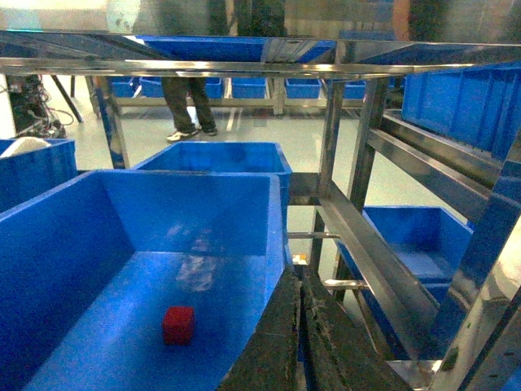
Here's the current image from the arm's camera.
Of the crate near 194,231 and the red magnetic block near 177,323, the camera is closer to the red magnetic block.
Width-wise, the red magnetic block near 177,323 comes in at 40 mm.
